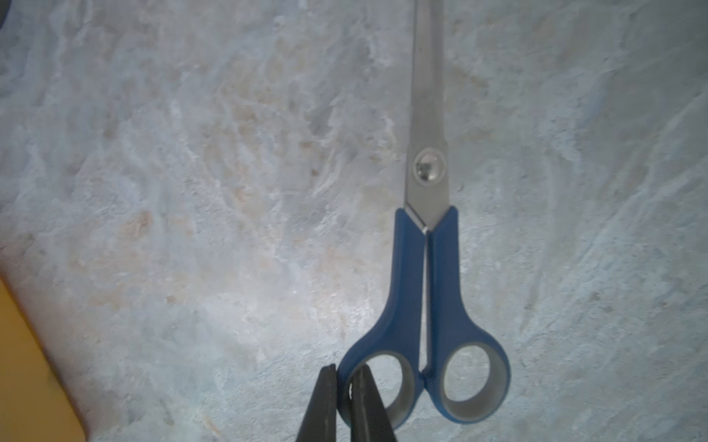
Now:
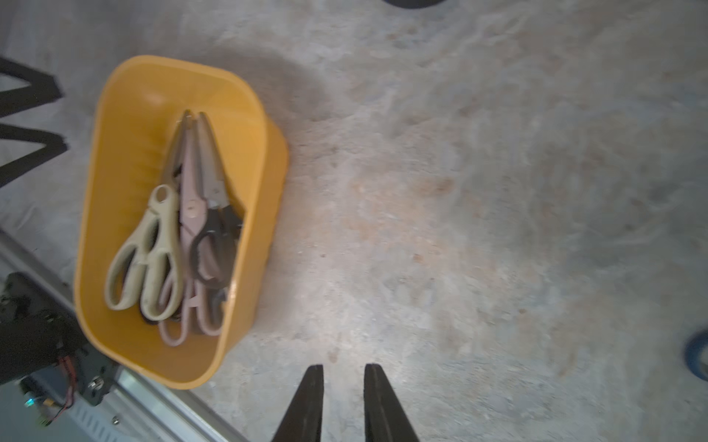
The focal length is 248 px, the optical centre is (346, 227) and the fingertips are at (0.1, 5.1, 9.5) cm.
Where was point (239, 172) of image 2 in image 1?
out of view
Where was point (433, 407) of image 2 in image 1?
[269, 416]
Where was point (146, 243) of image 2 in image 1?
out of view
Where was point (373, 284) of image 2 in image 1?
[154, 343]
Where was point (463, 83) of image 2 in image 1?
[87, 102]
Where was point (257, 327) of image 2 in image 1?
[95, 431]
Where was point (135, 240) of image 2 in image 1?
out of view
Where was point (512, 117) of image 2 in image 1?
[152, 115]
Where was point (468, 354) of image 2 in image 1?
[265, 359]
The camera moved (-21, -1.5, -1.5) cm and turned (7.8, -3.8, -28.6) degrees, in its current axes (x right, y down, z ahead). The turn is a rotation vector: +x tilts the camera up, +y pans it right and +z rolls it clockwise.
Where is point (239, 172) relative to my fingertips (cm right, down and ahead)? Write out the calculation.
Same point in image 1: out of view, so can't triangulate
Depth ≈ 25.8 cm
Right of the camera ≈ -11.1 cm
Down from the camera ≈ -5.3 cm
Offset = (right, down, depth) - fingertips = (-11.1, -5.3, 25.8) - (0.1, 5.1, 9.5) = (-11.2, -10.4, 16.3) cm
Is that point where the fingertips would close? no
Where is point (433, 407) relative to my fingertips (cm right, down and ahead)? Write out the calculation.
Same point in image 1: (269, 416)
Lens distortion: small
With the camera's turn undone = (269, 416) rotated by (-7.8, 3.8, 28.6) degrees = (184, 403)
Parallax in x = 184 - 433 = -249 px
Pixels from centre = 184 - 346 = -162 px
Depth = (focal length * move right - pixels from centre * move ahead) / parallax = (248 * (-21) - (-162) * (-1.5)) / (-249) = (-5208 - 243) / (-249) = -5451 / (-249) = 21.9 cm
Right of the camera ≈ 7.7 cm
Down from the camera ≈ 14.8 cm
Offset = (right, down, depth) - fingertips = (7.7, 14.8, 21.9) - (0.1, 5.1, 9.5) = (7.6, 9.7, 12.4) cm
Is that point where the fingertips would close? no
